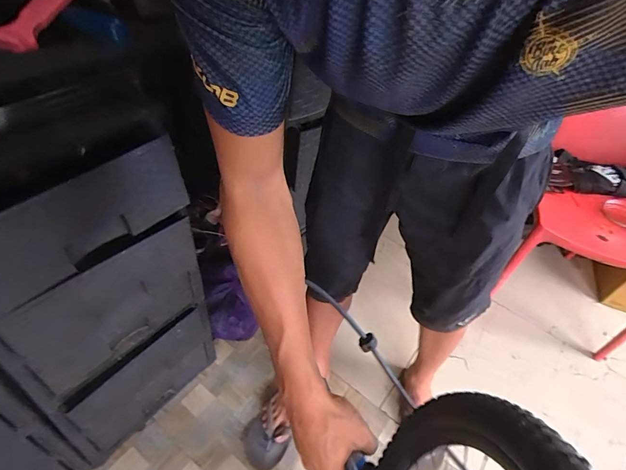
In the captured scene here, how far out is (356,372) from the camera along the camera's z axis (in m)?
1.058

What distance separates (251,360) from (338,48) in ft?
3.178

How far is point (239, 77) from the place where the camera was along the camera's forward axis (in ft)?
0.946

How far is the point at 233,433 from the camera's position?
0.959m

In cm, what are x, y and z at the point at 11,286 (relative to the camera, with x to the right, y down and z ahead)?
(-36.7, 6.3, 45.6)

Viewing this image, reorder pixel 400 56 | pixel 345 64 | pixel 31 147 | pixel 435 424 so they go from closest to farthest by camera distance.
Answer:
pixel 400 56 → pixel 345 64 → pixel 31 147 → pixel 435 424

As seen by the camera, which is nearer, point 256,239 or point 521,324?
point 256,239

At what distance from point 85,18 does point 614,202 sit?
4.268 ft

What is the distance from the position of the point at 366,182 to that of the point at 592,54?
0.400m

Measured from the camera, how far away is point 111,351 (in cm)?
75.4

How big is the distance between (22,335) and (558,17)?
0.687 meters

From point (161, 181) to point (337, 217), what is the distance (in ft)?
0.955

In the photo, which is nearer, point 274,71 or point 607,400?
point 274,71

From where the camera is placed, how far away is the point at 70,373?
67.5cm

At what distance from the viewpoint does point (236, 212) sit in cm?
38.2

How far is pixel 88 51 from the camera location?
43.9 centimetres

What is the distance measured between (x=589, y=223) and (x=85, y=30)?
1.231 metres

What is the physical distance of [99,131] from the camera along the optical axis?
0.539 metres

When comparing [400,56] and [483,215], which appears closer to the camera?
[400,56]

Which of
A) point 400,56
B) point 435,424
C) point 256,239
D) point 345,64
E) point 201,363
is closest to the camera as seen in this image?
point 400,56

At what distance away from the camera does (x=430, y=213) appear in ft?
2.026

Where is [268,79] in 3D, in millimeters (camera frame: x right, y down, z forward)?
(-36, -125, 298)

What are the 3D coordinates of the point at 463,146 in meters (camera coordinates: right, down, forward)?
(0.206, -0.120, 0.503)
